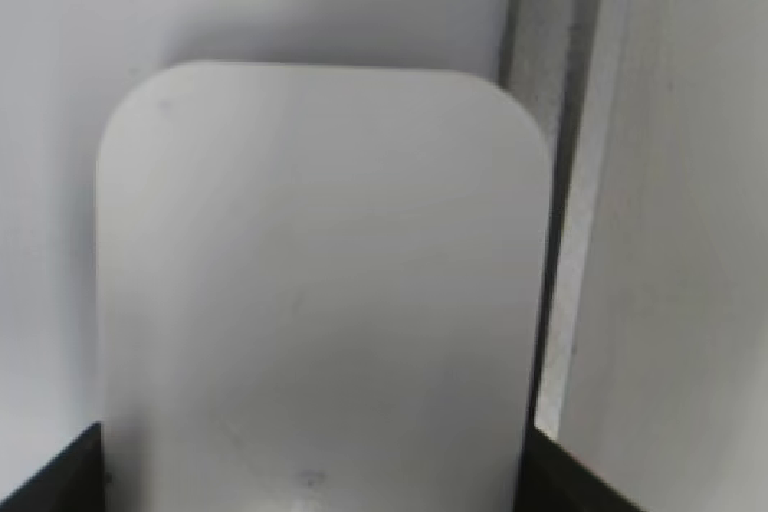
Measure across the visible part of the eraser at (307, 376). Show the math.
True size ≈ 5.9 cm
Edges: (102, 376), (529, 376)
Apparent size = 529 − 102 = 427 px
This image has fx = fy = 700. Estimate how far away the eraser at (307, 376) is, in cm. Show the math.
Depth = focal length × true size ÷ apparent size = 700 × 5.9 ÷ 427 = 9.7 cm
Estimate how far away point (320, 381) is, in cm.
9.7
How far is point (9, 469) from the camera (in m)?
0.15
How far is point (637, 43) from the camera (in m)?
0.12
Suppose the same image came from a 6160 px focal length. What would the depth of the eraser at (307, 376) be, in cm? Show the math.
Depth = focal length × true size ÷ apparent size = 6160 × 5.9 ÷ 427 = 85.1 cm
